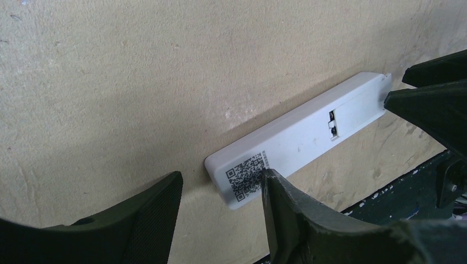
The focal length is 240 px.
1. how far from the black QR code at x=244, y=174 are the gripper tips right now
0.5 inches.
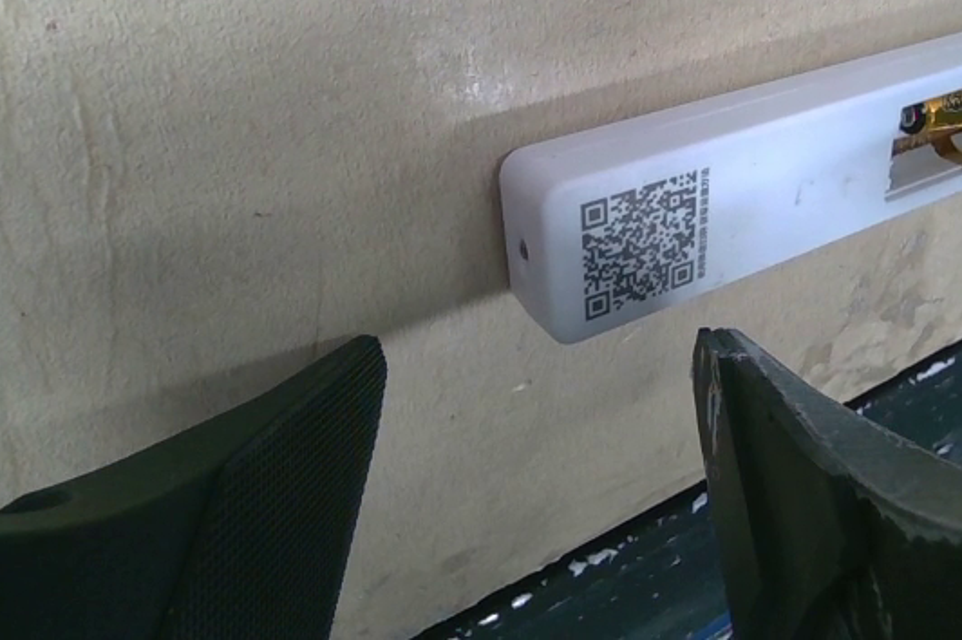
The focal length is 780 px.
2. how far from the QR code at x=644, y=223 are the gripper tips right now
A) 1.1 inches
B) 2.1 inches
A
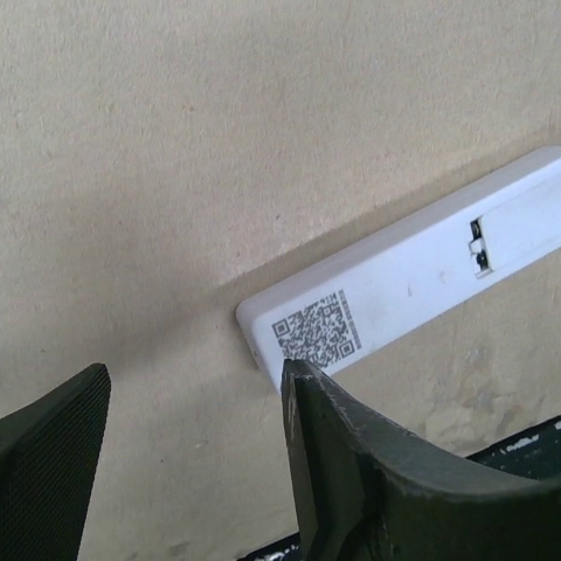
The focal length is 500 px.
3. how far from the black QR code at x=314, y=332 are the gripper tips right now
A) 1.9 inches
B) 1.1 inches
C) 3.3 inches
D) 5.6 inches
A
